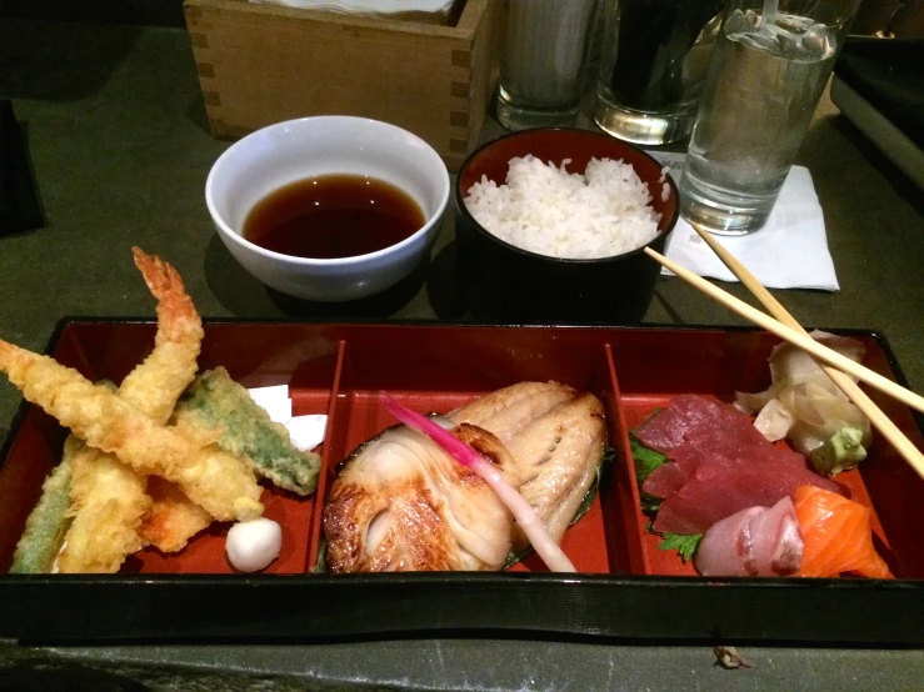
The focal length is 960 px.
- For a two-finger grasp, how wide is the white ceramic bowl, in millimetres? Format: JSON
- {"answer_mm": 110}
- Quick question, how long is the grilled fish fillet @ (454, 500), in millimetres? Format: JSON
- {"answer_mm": 109}
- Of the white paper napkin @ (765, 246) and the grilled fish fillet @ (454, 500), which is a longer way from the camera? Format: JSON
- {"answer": "white paper napkin"}
